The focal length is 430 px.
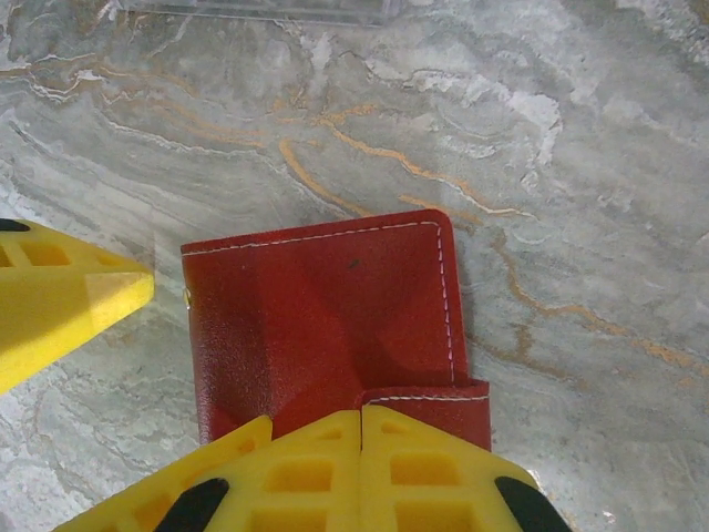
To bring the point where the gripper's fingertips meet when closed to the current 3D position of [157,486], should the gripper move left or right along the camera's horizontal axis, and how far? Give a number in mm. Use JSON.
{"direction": "left", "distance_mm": 40}

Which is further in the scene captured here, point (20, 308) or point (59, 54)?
point (59, 54)

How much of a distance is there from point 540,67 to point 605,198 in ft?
0.119

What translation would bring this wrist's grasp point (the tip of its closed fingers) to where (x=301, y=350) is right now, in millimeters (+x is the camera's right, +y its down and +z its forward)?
(-16, -13, 22)

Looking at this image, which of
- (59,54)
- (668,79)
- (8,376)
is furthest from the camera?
(59,54)

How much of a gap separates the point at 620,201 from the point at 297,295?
0.084 m

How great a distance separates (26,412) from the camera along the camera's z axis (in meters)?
0.165

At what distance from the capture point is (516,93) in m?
0.108

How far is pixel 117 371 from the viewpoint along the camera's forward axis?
15.1cm

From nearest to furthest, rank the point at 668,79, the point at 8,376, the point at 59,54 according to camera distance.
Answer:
the point at 668,79, the point at 8,376, the point at 59,54

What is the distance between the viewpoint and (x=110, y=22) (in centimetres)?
14.2

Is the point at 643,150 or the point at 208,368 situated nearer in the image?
the point at 643,150

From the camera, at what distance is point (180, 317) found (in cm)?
14.2

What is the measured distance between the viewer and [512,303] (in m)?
0.112

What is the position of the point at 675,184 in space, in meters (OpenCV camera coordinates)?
(0.074, -0.019, 0.100)

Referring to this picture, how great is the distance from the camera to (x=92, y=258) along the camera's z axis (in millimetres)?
127

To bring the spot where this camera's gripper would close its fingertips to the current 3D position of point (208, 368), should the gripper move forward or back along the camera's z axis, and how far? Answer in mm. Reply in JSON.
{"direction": "forward", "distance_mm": 32}

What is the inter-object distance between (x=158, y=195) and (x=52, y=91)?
0.058m

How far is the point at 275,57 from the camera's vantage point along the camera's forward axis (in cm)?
12.6

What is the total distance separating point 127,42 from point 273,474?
5.62 inches

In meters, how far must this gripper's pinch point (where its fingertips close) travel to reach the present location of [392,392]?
0.015

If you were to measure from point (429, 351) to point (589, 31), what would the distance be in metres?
0.086

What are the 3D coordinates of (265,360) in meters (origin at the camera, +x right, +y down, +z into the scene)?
(-0.025, 0.026, 0.119)

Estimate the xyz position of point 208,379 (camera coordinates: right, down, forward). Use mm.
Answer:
(-43, 33, 126)

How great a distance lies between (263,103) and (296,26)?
2.4cm

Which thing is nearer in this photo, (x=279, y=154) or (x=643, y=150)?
(x=643, y=150)

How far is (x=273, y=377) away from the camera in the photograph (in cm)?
11.9
